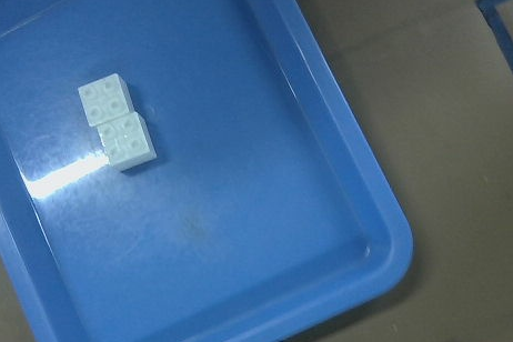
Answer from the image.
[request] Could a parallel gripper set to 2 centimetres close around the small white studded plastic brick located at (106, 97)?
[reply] No.
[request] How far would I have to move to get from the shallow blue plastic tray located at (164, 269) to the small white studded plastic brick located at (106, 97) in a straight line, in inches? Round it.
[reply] approx 5 inches
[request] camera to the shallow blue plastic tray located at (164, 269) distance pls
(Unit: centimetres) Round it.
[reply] 39 centimetres.
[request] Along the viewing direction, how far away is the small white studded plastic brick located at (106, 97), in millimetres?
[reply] Roughly 380 millimetres from the viewpoint.
